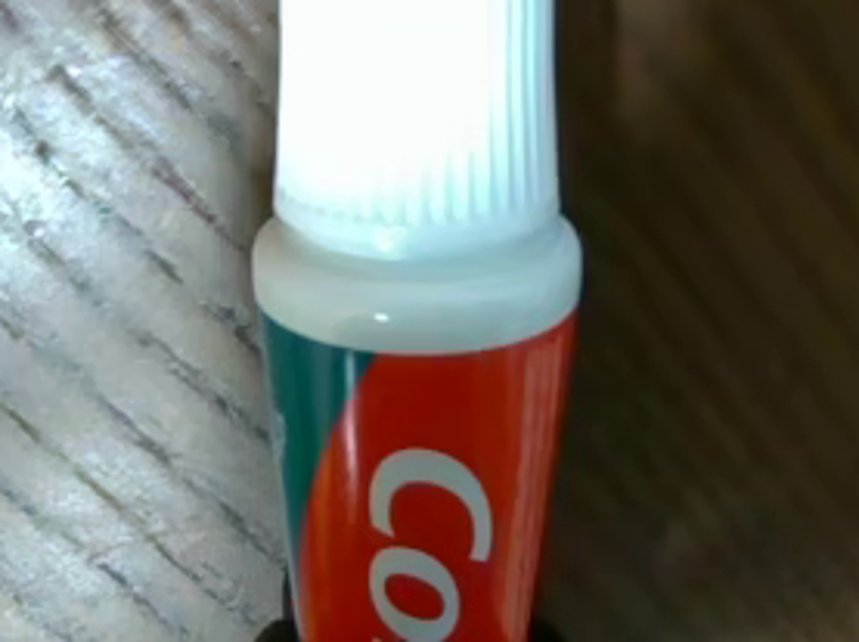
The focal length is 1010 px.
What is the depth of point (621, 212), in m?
0.080
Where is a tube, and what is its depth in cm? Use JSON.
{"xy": [420, 249], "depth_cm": 6.3}
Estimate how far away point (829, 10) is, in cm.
7.3
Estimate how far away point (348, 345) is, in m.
0.063
